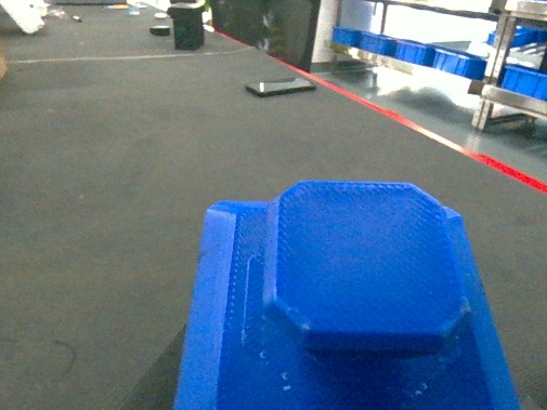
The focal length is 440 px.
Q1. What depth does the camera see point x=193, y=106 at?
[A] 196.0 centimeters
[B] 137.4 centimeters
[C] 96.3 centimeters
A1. C

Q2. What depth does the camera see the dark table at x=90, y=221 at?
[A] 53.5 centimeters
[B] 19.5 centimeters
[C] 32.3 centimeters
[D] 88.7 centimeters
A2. A

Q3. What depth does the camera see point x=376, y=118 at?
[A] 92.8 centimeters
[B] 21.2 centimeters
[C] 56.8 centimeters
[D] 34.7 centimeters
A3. A

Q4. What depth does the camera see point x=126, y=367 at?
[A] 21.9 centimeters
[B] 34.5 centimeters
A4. B

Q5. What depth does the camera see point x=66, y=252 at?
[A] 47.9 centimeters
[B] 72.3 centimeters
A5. A

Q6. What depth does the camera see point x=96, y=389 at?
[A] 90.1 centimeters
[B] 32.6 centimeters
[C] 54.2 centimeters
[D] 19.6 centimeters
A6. B

